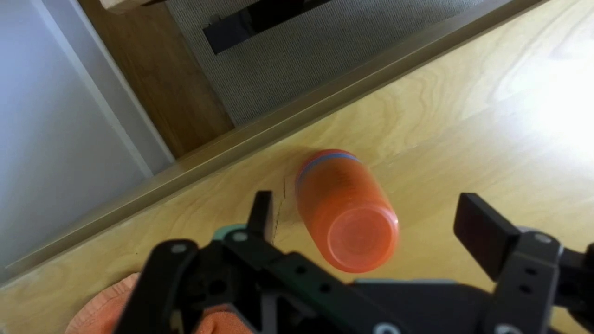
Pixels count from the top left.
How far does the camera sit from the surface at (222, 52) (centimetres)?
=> The surface at (222, 52) sits about 104.8 cm away.
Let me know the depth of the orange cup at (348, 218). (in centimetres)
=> Around 22.8 cm.
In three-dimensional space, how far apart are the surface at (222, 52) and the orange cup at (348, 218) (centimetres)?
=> approx 94.7 cm
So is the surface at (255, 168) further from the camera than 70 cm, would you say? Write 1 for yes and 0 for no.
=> 0
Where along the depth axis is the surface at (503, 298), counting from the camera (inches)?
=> That's 3.1 in.
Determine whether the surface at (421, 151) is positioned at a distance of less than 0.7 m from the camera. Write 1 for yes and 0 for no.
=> 1
